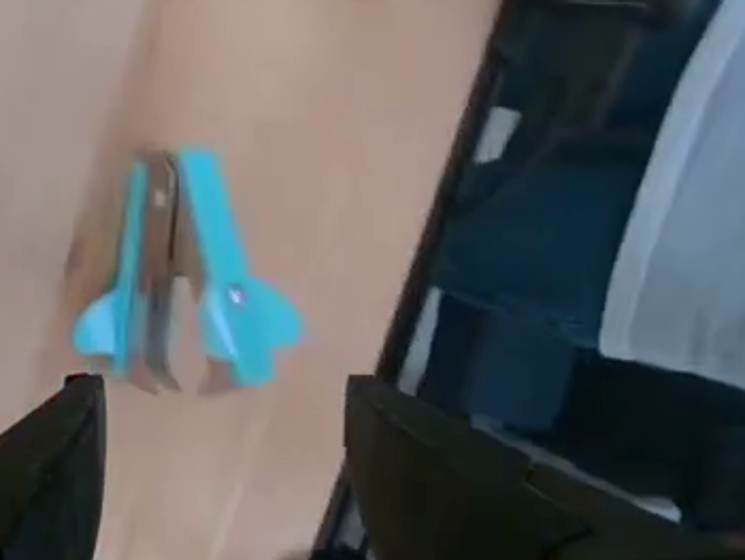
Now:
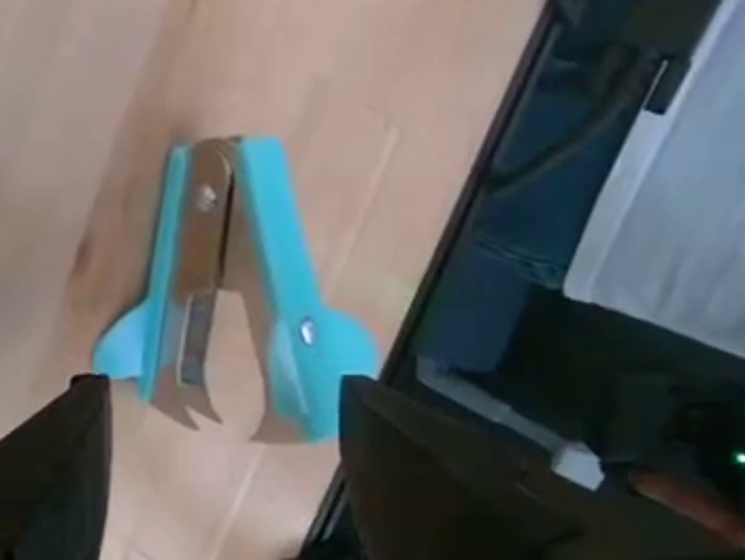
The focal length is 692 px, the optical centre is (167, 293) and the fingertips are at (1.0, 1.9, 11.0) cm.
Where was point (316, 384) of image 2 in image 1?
[247, 339]
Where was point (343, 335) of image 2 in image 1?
[270, 303]
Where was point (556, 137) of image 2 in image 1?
[509, 162]
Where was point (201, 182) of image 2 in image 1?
[154, 188]
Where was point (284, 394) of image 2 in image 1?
[222, 348]
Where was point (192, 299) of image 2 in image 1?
[152, 284]
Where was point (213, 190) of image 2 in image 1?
[163, 194]
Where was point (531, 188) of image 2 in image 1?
[495, 210]
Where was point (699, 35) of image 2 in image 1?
[612, 67]
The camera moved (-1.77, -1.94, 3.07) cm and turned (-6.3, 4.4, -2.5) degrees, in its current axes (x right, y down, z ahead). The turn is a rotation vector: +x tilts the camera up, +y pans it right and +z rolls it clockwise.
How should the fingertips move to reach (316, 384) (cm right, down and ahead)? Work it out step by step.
In image 1: (247, 339)
Lens distortion: small
Without the rotation = (247, 339) rotated by (6.3, -4.4, 2.5) degrees = (193, 265)
Shift in x = 193 - 316 = -123 px
Pixels from centre = 193 - 167 = 26 px
Depth = (focal length × move right - pixels from centre × move ahead) / shift = (692 × (-1.77) - 26 × 3.07) / (-123) = (-1224.84 - 79.82) / (-123) = -1304.66 / (-123) = 10.6 cm
Right of the camera = (x - centre x) × depth / focal length = (316 - 167) × 10.6 / 692 = 2.3 cm
Down from the camera = (y - centre y) × depth / focal length = (384 - 293) × 10.6 / 692 = 1.4 cm
From the fingertips = (right, down, depth) - fingertips = (2.3, 1.4, 10.6) - (1.0, 1.9, 11.0) = (1.3, -0.5, -0.4) cm
Between the fingers? yes
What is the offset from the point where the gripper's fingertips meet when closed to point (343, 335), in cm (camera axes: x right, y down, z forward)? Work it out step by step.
In image 1: (270, 303)
Lens distortion: small
Without the rotation = (270, 303) rotated by (6.3, -4.4, 2.5) degrees = (218, 230)
Shift in x = 218 - 343 = -125 px
Pixels from centre = 218 - 167 = 51 px
Depth = (focal length × move right - pixels from centre × move ahead) / shift = (692 × (-1.77) - 51 × 3.07) / (-125) = (-1224.84 - 156.57) / (-125) = -1381.41 / (-125) = 11.1 cm
Right of the camera = (x - centre x) × depth / focal length = (343 - 167) × 11.1 / 692 = 2.8 cm
Down from the camera = (y - centre y) × depth / focal length = (335 - 293) × 11.1 / 692 = 0.7 cm
From the fingertips = (right, down, depth) - fingertips = (2.8, 0.7, 11.1) - (1.0, 1.9, 11.0) = (1.8, -1.2, 0.1) cm
Between the fingers? maybe
